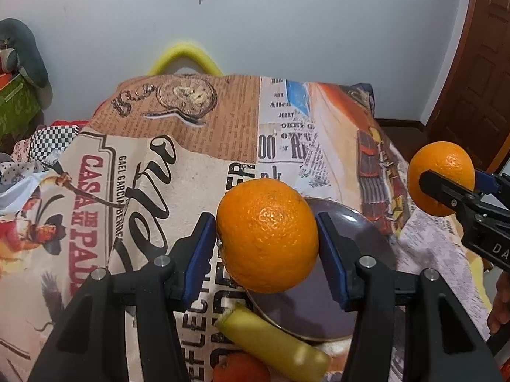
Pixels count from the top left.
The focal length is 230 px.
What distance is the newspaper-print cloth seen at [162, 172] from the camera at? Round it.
About 29 cm.
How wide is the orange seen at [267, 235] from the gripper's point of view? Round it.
About 5 cm.
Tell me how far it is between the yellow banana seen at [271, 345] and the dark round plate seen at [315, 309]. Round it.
About 7 cm.
